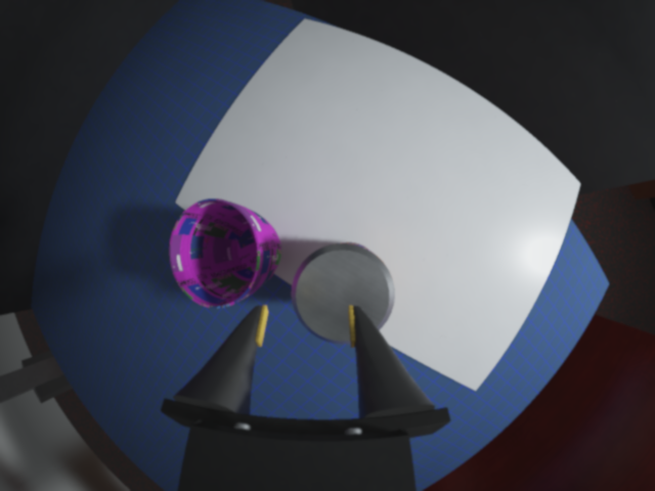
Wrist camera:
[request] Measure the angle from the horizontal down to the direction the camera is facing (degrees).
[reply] 83
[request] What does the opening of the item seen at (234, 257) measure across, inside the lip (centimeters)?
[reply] 8.2
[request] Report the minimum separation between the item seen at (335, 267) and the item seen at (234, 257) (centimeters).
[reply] 2.9
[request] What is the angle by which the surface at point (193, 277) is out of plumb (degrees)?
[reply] 2
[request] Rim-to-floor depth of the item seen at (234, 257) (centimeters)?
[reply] 10.0
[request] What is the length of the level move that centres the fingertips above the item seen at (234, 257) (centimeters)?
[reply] 9.1
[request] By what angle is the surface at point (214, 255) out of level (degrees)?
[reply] 79
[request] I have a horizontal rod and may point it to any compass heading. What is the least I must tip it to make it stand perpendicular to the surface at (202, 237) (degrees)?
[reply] 6
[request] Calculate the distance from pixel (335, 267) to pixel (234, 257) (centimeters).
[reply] 16.7
